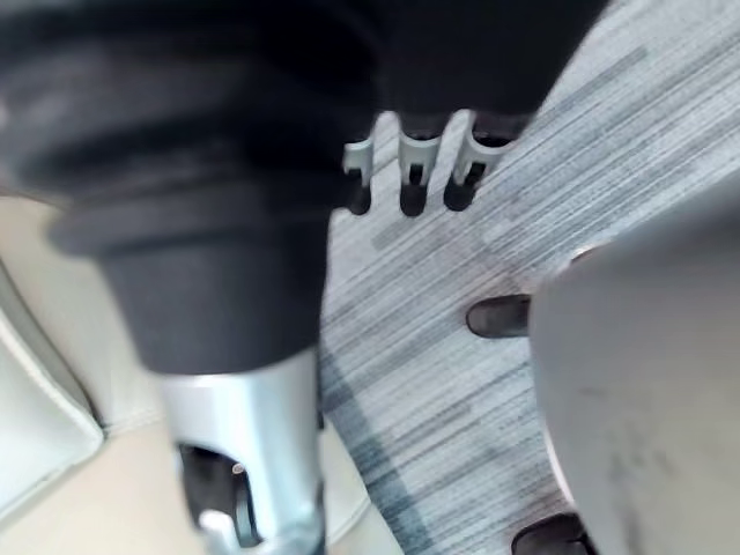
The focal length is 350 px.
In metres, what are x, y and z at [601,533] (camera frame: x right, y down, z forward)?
(0.090, 0.091, 0.128)

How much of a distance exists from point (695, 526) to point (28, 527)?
1.205 feet

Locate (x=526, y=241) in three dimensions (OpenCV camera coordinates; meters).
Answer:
(0.248, -0.075, 0.519)

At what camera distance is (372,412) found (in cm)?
55.9

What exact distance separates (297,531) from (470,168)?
4.83 inches

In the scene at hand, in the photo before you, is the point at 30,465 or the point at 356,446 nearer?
the point at 30,465

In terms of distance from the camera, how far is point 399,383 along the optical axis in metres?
0.551

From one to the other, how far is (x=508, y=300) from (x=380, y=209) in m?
0.251

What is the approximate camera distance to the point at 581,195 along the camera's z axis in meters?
0.506

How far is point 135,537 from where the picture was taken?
24.6 centimetres

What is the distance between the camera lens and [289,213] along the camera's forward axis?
0.170 ft

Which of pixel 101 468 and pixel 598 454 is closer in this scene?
pixel 598 454

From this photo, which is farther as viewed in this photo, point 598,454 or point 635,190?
point 635,190

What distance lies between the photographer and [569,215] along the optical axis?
0.507 meters

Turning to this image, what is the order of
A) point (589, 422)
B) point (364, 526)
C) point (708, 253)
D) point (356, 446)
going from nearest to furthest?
point (708, 253)
point (589, 422)
point (364, 526)
point (356, 446)

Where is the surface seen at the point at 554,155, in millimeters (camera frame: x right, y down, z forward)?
(291, -204, 523)

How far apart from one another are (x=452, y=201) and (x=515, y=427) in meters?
0.441

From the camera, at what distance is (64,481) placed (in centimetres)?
24.3

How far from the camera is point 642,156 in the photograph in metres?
0.490

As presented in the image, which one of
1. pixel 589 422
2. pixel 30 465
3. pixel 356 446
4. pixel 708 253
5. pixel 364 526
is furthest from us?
pixel 356 446

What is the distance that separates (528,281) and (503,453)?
0.254 meters

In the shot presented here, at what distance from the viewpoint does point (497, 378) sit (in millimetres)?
512
